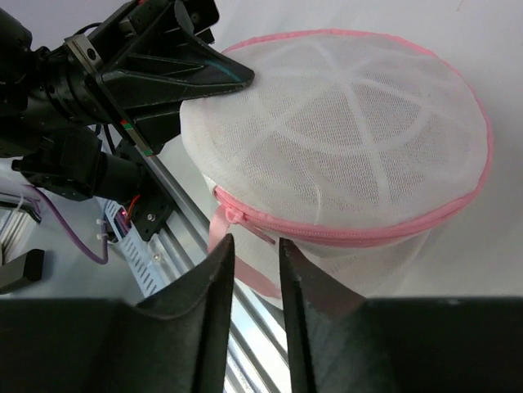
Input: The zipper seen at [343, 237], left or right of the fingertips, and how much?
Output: Close to 0.036 m right.
